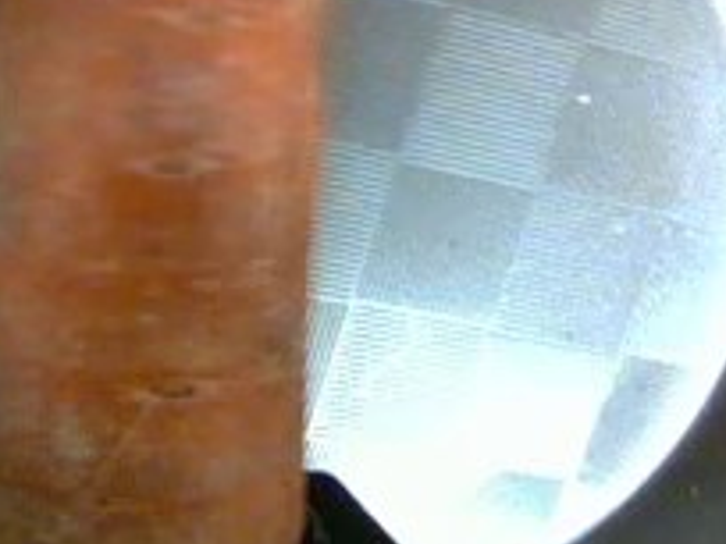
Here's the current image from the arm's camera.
- depth check: the surface at column 574, row 218 beyond the surface at column 48, row 19? True or false?
= True
- Find the distance between the surface at column 37, row 346 and the camera. (Unit: cm)
= 7.3
- Need depth of the surface at column 403, row 250 from the camera. (Unit: cm)
= 9.7
- Estimate how far from the lens the surface at column 628, row 400 is. (Unit: cm)
= 10.9
- Work out how far the surface at column 621, row 236 is from the camera's viewpoint. (Unit: cm)
= 10.3
